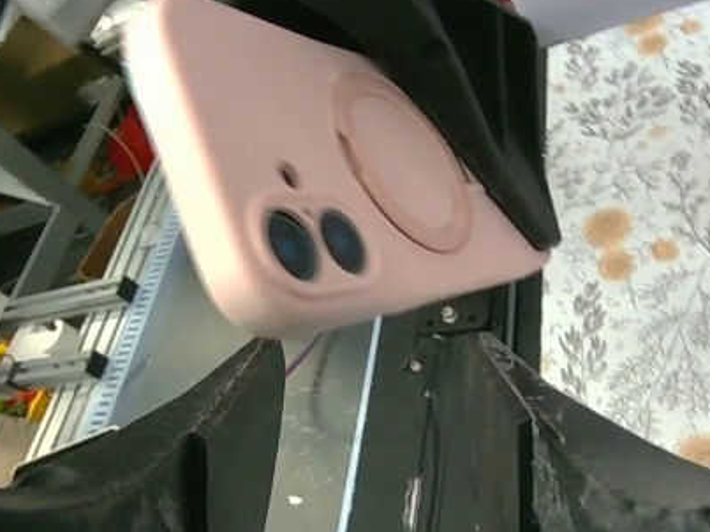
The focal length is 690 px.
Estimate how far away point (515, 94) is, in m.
0.238
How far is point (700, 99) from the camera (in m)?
0.615
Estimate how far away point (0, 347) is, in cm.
95.9
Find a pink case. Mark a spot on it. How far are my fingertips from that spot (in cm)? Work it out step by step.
Where the fingertips would meet: pixel (368, 352), depth ≈ 14.9 cm
Pink case: pixel (266, 118), depth ≈ 14.3 cm
Forward = object depth − fingertip depth = 14.3 − 14.9 = -0.6 cm
Right of the fingertips ≈ -2.1 cm
Down from the fingertips ≈ -4.9 cm
Distance = √(forward² + right² + down²) = √((-0.6)² + (-2.1)² + (-4.9)²) = 5.4 cm
